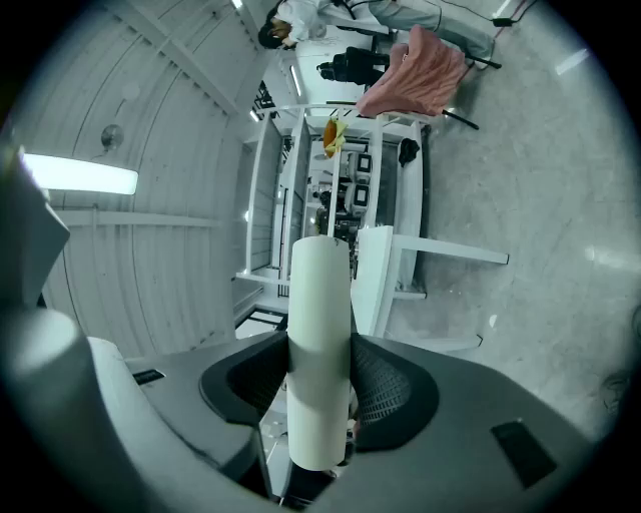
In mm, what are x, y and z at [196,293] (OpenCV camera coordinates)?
(-1805, 527, 1794)

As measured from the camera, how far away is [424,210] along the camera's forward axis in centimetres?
140.2

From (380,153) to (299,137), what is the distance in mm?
806

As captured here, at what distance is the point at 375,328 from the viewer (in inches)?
22.99

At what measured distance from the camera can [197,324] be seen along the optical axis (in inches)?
70.38

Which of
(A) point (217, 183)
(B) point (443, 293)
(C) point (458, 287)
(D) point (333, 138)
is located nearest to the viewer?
(C) point (458, 287)

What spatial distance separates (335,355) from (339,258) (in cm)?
6.3

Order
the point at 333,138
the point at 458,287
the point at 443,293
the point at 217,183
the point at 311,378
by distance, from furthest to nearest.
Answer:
1. the point at 217,183
2. the point at 333,138
3. the point at 443,293
4. the point at 458,287
5. the point at 311,378

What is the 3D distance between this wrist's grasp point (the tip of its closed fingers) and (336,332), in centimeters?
2.4

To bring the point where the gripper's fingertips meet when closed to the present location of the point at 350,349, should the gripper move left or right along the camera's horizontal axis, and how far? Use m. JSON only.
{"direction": "right", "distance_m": 0.026}

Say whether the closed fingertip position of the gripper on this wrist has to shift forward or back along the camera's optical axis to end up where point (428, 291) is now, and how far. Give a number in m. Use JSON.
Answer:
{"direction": "forward", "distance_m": 1.120}

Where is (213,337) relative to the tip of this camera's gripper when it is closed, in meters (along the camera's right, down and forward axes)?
(-1.807, 1.304, 1.947)

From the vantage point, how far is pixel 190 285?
168.6cm

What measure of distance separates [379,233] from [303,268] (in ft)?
1.927

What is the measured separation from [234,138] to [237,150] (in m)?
0.234

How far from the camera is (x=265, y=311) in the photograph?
20.351 ft

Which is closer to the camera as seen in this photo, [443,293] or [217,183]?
[443,293]

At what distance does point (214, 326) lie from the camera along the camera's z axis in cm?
215.9

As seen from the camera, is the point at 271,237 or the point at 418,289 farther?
the point at 271,237

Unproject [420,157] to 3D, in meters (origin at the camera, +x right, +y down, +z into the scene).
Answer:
(0.981, -0.986, 1.188)

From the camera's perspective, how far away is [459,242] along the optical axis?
0.894 metres

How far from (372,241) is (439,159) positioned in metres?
1.265

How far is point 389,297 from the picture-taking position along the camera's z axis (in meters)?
0.556

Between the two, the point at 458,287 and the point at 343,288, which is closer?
the point at 343,288

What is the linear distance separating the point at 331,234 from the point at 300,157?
0.943 metres

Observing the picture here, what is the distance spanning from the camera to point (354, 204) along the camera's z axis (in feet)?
4.811

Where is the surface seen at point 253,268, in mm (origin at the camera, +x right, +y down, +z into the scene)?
(-762, 127, 1616)
